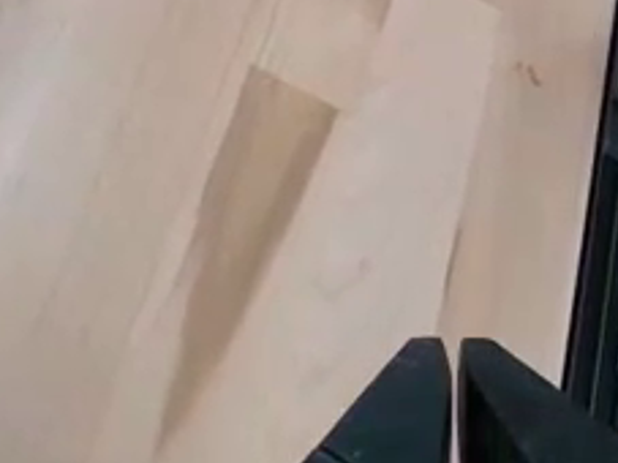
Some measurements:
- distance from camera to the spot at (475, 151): 0.30 m
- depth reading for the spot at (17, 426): 0.22 m
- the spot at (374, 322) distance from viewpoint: 0.27 m
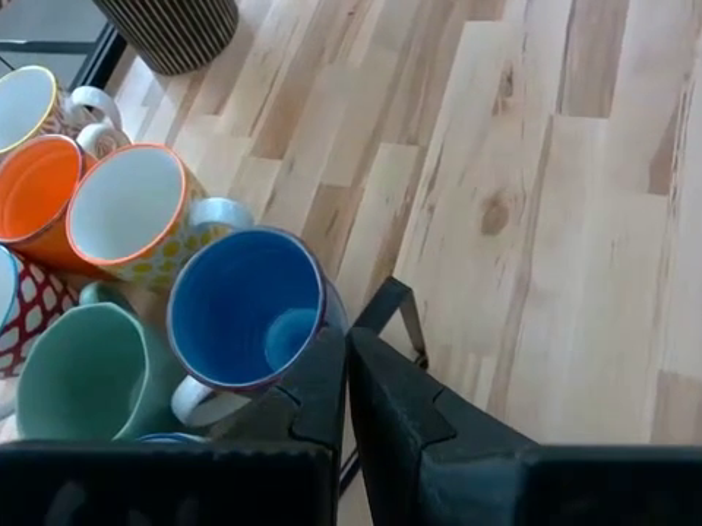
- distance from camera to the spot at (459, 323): 0.36 m
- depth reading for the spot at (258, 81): 0.50 m
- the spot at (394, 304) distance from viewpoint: 0.19 m
